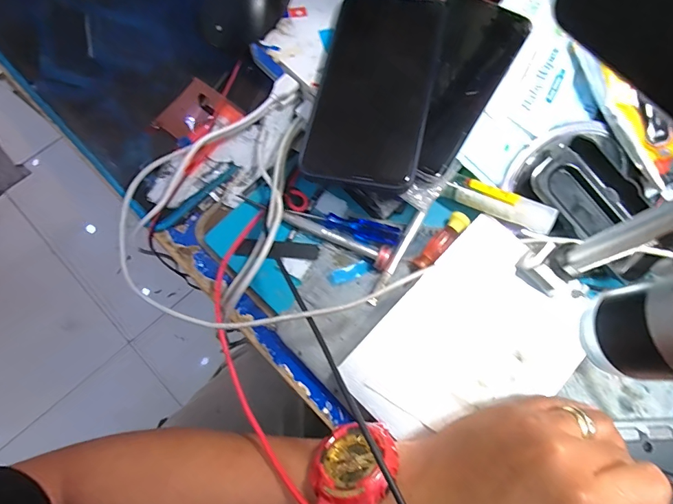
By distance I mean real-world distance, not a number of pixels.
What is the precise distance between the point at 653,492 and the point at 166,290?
43.56 inches

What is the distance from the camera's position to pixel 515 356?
0.881 ft

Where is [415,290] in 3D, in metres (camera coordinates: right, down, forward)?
(0.057, 0.027, 0.281)

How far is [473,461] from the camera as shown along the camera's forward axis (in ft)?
0.698

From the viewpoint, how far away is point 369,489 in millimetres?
208

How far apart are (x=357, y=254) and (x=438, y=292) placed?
67mm

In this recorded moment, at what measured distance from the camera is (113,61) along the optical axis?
360mm

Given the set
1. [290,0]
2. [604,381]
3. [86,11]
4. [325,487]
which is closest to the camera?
[325,487]

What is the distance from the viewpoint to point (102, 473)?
260mm

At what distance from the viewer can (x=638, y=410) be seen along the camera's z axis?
0.269 meters

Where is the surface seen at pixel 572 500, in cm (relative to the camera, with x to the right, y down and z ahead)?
(11.0, 11.6, 17.8)

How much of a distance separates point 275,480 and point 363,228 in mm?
174

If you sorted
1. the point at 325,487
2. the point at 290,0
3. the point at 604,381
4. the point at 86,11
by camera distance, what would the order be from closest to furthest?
the point at 325,487 < the point at 604,381 < the point at 290,0 < the point at 86,11

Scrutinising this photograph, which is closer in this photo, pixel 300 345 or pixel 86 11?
pixel 300 345

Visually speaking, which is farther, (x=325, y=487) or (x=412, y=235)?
(x=412, y=235)

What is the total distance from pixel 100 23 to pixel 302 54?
0.635 ft

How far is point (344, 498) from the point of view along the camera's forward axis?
0.679 ft

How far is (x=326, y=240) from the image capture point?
30.2 centimetres

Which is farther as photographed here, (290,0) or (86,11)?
(86,11)

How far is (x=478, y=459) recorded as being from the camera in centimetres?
21.3

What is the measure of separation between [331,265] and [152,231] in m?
0.138

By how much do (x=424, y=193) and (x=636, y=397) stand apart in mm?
210

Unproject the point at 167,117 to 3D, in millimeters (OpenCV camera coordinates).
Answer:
(-137, -110, 336)
